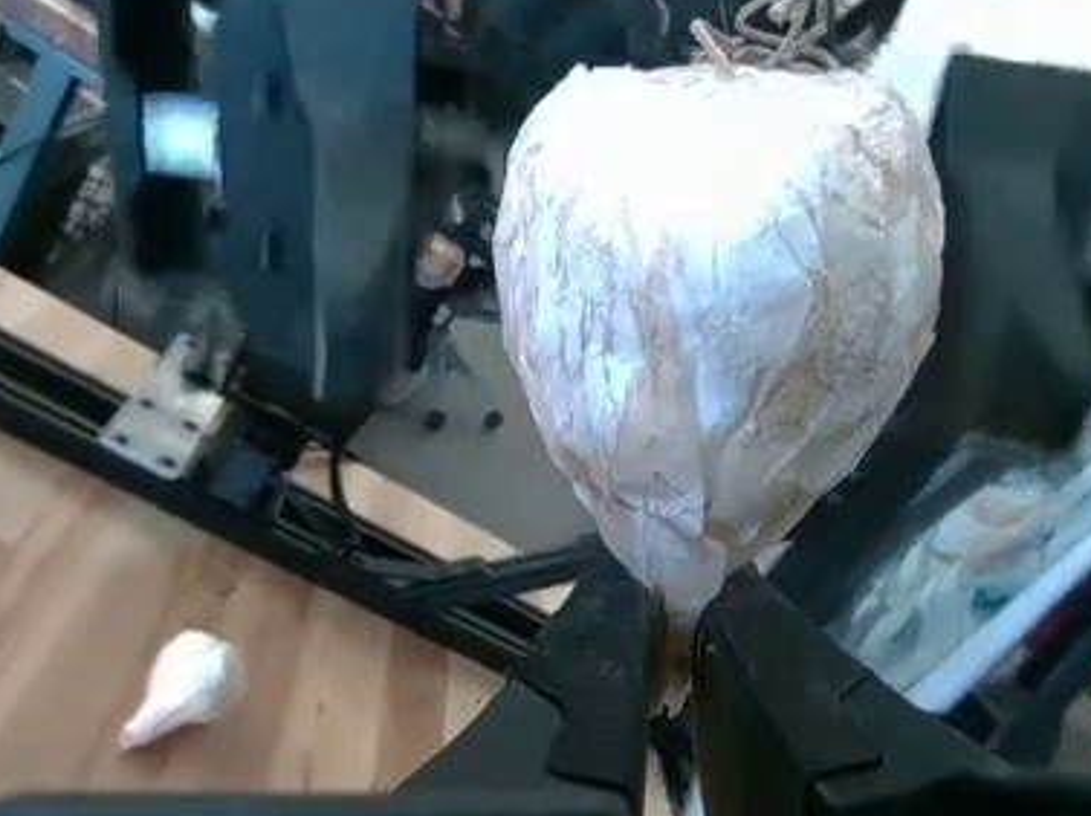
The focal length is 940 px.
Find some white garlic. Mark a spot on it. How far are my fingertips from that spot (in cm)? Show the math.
Where the fingertips would meet: at (666, 609), depth ≈ 11.0 cm
White garlic: at (198, 672), depth ≈ 44.2 cm
Ahead = object depth - fingertip depth = 44.2 - 11.0 = 33.2 cm
Right of the fingertips ≈ -19.0 cm
Down from the fingertips ≈ 8.9 cm
Distance = √(ahead² + right² + down²) = √(33.2² + (-19.0)² + 8.9²) = 39.3 cm
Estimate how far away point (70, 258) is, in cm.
210.2
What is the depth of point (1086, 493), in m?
2.267
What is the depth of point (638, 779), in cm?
6.1
